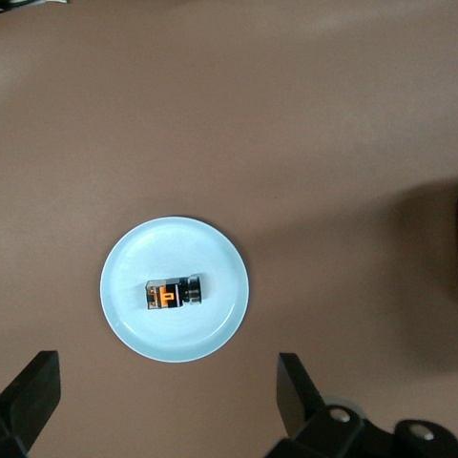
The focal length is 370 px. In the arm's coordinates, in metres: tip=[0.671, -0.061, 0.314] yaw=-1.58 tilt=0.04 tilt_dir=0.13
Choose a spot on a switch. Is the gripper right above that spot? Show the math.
Switch: pixel (173, 293)
Going straight down, the gripper lands at: (185, 269)
Error right in the picture ≈ -0.015 m
Error up in the picture ≈ -0.024 m
Picture right, in the arm's axes = (cos(yaw), sin(yaw)) = (cos(-1.58), sin(-1.58)) = (-0.009, -1.000)
Picture up, in the arm's axes = (-sin(yaw), cos(yaw)) = (1.000, -0.009)
Move = error right × picture right + error up × picture up = -0.015 × (-0.009, -1.000) + (-0.024) × (1.000, -0.009) = (-0.024, 0.015) m
New position = tip + move = (0.671, -0.061) + (-0.024, 0.015) = (0.647, -0.046) m
Length of the move = √((-0.024)² + 0.015²) = 0.028 m
Lined up (within 0.02 m)? 0.028 ≥ 0.02, so no
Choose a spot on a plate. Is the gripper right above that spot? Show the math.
Plate: pixel (169, 243)
Going straight down, the gripper lands at: (185, 269)
Error right in the picture ≈ -0.020 m
Error up in the picture ≈ 0.034 m
Picture right, in the arm's axes = (cos(yaw), sin(yaw)) = (cos(-1.58), sin(-1.58)) = (-0.009, -1.000)
Picture up, in the arm's axes = (-sin(yaw), cos(yaw)) = (1.000, -0.009)
Move = error right × picture right + error up × picture up = -0.020 × (-0.009, -1.000) + 0.034 × (1.000, -0.009) = (0.034, 0.020) m
New position = tip + move = (0.671, -0.061) + (0.034, 0.020) = (0.705, -0.041) m
Length of the move = √(0.034² + 0.020²) = 0.039 m
Lined up (within 0.02 m)? 0.039 ≥ 0.02, so no
